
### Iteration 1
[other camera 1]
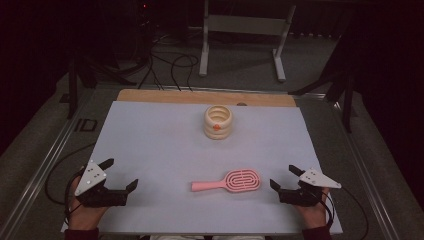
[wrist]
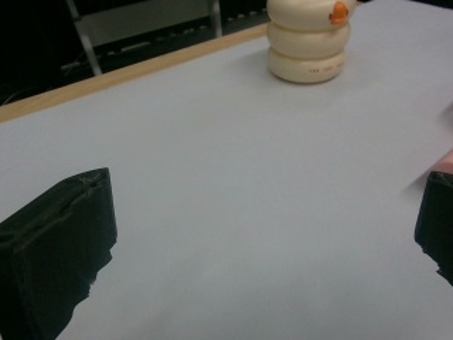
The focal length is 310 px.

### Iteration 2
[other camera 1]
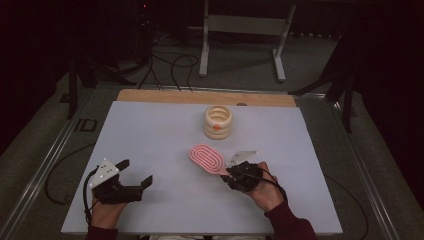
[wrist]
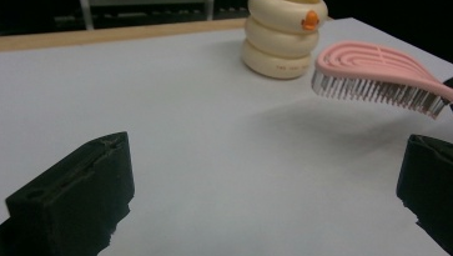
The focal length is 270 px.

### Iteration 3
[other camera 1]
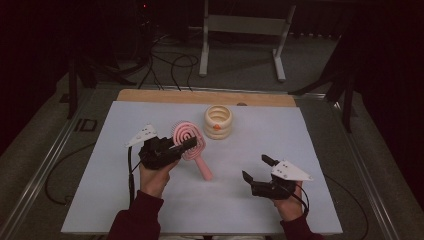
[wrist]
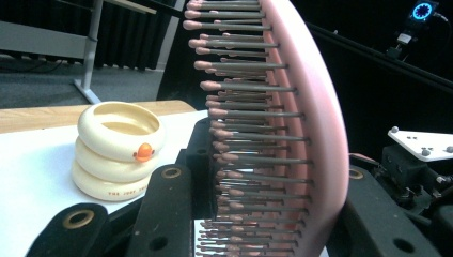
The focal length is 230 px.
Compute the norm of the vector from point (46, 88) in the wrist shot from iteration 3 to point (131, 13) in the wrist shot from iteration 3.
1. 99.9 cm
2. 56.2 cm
1
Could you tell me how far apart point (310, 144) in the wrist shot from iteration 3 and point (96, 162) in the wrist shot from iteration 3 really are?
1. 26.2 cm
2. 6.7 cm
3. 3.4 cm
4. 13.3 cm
1
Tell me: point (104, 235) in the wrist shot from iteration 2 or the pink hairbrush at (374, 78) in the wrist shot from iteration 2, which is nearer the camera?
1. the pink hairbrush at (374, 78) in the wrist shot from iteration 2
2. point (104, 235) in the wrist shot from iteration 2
2
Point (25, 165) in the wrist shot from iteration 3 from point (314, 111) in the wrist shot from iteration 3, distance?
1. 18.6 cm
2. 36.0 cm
2
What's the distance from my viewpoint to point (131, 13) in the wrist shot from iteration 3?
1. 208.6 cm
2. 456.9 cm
1
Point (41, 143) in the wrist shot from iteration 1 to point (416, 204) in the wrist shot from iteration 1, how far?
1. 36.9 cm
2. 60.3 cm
1
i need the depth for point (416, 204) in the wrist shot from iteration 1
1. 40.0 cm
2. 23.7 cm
2
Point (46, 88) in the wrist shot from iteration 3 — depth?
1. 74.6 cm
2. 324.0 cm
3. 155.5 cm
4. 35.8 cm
3
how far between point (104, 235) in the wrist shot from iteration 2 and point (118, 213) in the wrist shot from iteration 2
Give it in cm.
0.8 cm
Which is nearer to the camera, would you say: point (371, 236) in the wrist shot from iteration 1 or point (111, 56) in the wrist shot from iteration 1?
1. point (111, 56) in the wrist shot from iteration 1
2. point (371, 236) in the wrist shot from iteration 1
2
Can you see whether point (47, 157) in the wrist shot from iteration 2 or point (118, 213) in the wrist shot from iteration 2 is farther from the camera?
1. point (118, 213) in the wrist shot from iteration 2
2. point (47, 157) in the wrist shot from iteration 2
2
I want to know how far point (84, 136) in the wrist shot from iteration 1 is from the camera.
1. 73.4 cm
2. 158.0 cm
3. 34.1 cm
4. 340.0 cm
3
